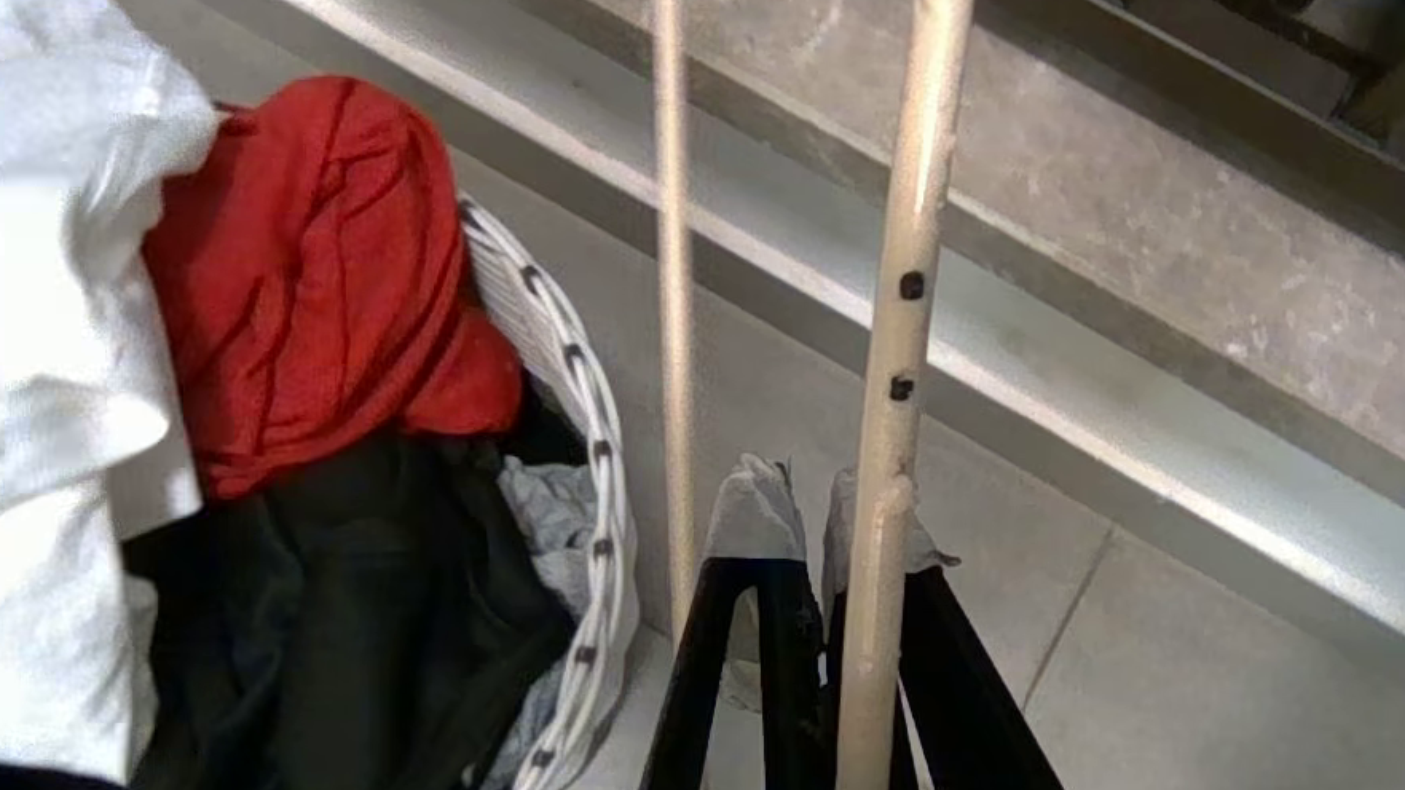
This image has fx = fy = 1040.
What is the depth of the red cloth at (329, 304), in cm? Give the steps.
Actual size ≈ 12.2 cm
Endpoints: (276, 95), (363, 435)
Apparent size = sqrt((363 - 276)^2 + (435 - 95)^2) = 351 px
Depth = focal length * actual size / apparent size = 1040 * 12.2 / 351 = 36.1 cm
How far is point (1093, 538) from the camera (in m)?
0.727
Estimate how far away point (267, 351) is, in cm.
35.6
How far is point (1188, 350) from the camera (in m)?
0.480
